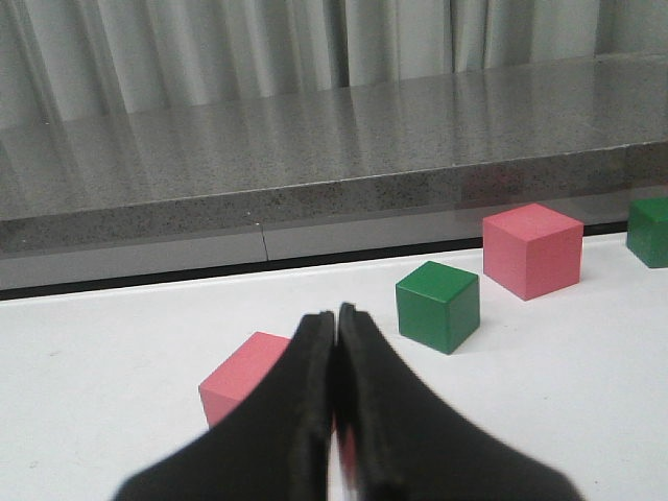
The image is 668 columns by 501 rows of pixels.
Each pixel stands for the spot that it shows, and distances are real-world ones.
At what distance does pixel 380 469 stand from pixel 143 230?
525 millimetres

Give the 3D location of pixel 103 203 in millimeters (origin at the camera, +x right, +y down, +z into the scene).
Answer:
(-242, -28, 543)

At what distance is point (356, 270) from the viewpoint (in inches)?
21.20

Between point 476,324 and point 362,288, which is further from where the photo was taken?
point 362,288

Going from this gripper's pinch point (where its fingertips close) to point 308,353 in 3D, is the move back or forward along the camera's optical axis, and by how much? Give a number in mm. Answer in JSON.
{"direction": "back", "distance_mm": 25}

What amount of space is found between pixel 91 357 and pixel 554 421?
0.378 metres

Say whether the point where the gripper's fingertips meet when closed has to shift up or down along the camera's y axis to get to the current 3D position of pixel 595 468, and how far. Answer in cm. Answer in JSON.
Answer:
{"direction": "down", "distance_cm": 10.3}

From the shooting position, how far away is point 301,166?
572mm

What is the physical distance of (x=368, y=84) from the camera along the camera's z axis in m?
1.104

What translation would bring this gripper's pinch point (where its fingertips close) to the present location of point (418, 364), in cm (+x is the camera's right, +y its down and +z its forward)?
(6.4, 7.0, 27.8)

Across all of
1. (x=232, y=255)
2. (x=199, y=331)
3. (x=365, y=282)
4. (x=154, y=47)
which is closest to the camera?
(x=199, y=331)

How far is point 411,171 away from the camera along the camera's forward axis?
511mm

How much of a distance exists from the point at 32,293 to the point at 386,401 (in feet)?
1.985

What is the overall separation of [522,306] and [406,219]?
0.150m

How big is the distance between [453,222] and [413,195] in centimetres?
5.7

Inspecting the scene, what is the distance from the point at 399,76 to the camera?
109.3 centimetres

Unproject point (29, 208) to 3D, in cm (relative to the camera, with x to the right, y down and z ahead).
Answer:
(-32.7, -2.3, 55.7)

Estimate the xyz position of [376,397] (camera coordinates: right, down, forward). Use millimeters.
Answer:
(6, 25, 76)

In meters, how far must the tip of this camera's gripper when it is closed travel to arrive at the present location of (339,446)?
0.030

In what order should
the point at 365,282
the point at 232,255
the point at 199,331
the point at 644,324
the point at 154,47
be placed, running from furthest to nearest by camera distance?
the point at 154,47, the point at 232,255, the point at 365,282, the point at 199,331, the point at 644,324

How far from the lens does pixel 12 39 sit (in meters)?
1.054

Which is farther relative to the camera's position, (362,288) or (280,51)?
(280,51)

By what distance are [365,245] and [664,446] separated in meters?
0.319

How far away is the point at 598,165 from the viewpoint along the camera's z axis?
49.1cm

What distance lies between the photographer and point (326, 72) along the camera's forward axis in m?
1.083

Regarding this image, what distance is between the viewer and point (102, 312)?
1.734 feet
